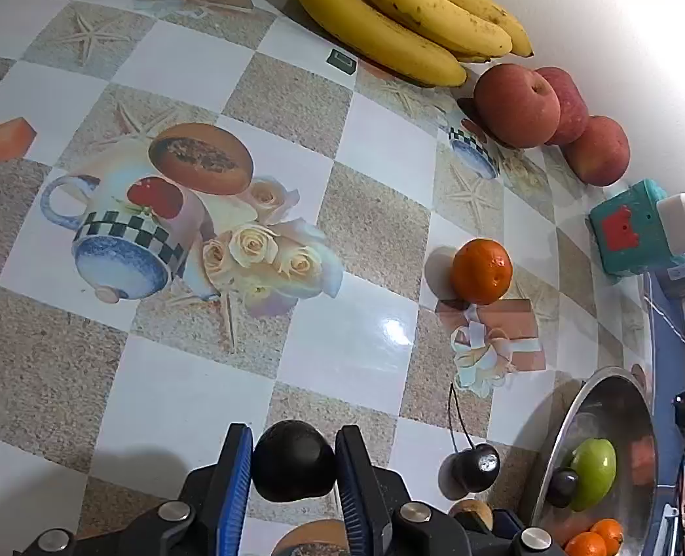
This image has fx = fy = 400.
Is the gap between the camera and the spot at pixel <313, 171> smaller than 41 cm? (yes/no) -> yes
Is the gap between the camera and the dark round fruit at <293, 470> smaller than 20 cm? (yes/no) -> yes
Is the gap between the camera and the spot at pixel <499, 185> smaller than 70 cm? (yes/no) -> yes
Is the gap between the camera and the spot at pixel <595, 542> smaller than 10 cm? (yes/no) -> no
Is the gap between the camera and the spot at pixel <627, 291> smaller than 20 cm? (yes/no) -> no
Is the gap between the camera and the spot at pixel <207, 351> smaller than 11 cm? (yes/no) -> no
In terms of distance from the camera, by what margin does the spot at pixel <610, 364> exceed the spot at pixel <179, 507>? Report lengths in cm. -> 24.1 cm
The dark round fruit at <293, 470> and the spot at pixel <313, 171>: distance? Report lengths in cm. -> 15.7 cm
